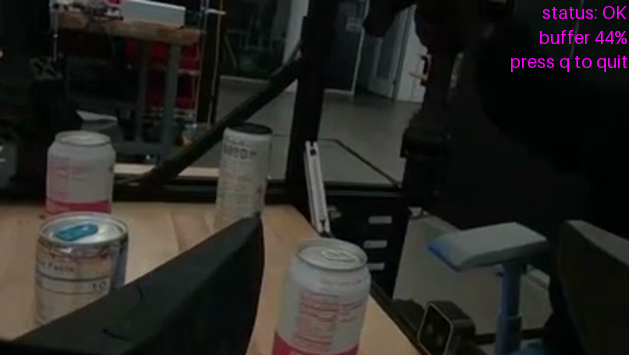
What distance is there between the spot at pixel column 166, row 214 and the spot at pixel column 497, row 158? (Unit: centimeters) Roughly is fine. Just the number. 238
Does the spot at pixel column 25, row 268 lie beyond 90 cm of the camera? No.
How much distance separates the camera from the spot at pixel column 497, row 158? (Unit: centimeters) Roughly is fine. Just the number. 281
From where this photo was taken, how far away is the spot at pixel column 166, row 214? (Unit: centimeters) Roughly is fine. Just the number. 77
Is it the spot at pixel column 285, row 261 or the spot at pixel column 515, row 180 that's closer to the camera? spot at pixel column 285, row 261
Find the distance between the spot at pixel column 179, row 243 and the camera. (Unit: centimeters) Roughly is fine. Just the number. 68
